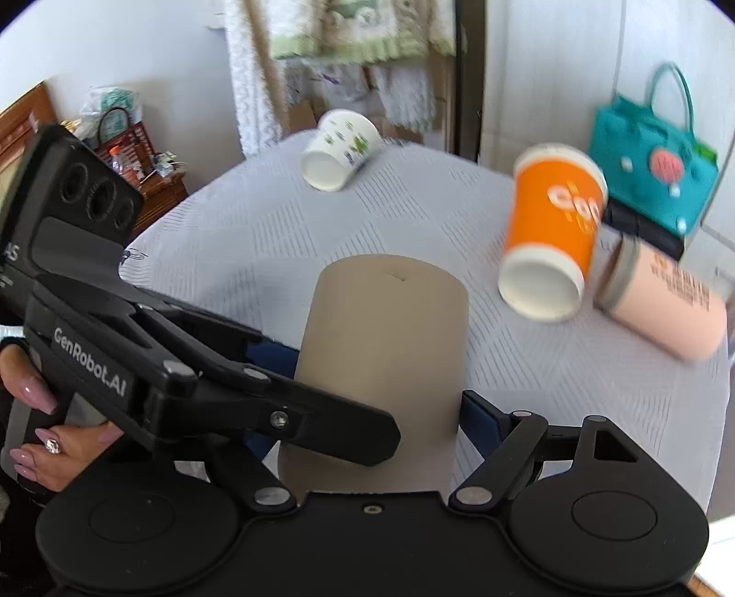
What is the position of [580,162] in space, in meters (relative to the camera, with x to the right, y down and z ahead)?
(0.173, -0.131, 0.223)

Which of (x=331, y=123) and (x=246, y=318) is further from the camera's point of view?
(x=331, y=123)

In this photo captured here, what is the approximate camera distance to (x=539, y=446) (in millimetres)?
78

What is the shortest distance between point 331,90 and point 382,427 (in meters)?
1.415

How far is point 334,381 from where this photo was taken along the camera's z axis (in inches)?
4.25

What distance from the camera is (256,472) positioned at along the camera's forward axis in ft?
0.212

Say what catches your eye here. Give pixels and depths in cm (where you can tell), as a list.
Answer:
- pink tumbler (661, 303): 17.3 cm
- white leaf-print cup (340, 149): 31.1 cm
- teal handbag (652, 170)
- orange cup (551, 229): 19.6 cm

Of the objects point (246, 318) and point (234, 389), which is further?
point (246, 318)

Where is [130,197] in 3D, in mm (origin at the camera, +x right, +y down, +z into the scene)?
(-122, -62, 133)

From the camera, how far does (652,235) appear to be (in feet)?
1.774

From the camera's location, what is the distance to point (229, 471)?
0.207ft

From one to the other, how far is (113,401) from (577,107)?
993mm

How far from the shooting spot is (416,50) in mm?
589

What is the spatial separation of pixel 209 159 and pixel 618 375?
1.559 m

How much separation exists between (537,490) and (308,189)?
1.180 feet

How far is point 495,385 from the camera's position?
0.200 metres

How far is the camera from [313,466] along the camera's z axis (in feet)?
0.325

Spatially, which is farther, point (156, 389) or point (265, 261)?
point (265, 261)
